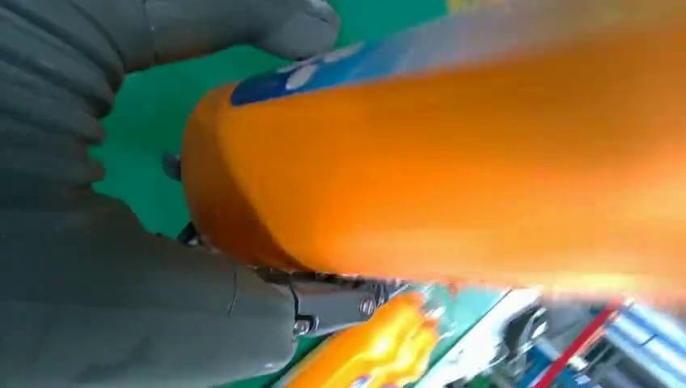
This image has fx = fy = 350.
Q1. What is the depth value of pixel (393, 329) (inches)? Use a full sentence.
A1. The distance from the camera to pixel (393, 329) is 15.5 inches.

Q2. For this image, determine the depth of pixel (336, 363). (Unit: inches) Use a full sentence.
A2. The range from the camera to pixel (336, 363) is 14.4 inches.

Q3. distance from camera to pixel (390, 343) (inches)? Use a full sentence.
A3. From the look of it, pixel (390, 343) is 15.5 inches from the camera.

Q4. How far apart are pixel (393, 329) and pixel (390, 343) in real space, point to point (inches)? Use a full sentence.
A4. The distance of pixel (393, 329) from pixel (390, 343) is about 0.7 inches.

